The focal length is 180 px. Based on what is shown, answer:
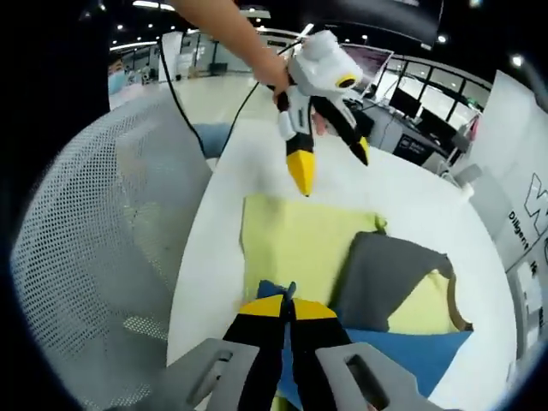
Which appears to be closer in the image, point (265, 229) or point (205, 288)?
point (205, 288)

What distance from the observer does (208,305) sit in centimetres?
15.5

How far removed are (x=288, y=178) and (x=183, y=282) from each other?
0.236 meters

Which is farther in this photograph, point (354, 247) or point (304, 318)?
point (354, 247)

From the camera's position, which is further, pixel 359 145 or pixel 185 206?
pixel 359 145

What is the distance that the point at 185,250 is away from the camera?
188mm

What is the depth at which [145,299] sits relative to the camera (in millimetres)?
128

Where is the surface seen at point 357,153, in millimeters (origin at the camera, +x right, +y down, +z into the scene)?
(120, -100, 268)

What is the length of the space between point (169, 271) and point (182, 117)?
0.688 feet

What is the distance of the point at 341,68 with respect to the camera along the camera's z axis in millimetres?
146

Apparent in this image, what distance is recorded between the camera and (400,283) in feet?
0.681

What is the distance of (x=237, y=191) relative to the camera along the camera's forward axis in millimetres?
270

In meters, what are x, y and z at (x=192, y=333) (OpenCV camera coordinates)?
(-0.088, 0.114, 0.131)

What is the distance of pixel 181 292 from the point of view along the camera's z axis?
15.6cm

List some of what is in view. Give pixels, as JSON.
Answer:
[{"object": "mesh office chair", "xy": [94, 257]}]

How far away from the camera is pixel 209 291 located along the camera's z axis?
165 mm

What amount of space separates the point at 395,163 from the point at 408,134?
1640mm

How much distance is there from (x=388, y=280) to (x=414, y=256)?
7.6 cm
